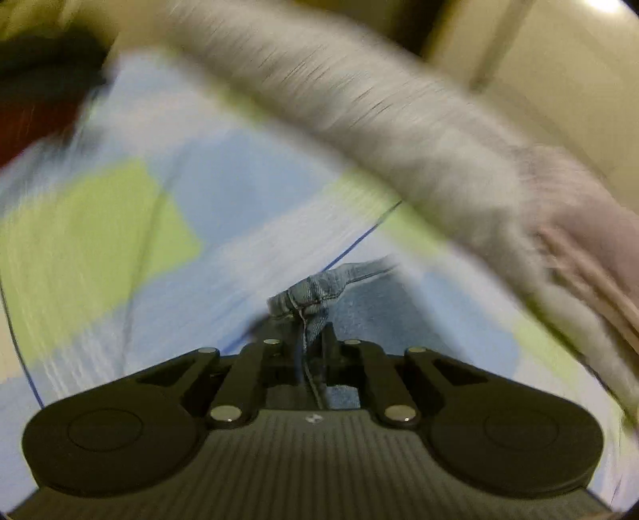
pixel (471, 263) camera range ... 28.6 centimetres
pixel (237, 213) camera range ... 21.7 centimetres
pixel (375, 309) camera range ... 20.5 centimetres
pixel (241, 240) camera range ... 20.3 centimetres
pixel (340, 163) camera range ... 31.3 centimetres
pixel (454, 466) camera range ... 4.6 centimetres
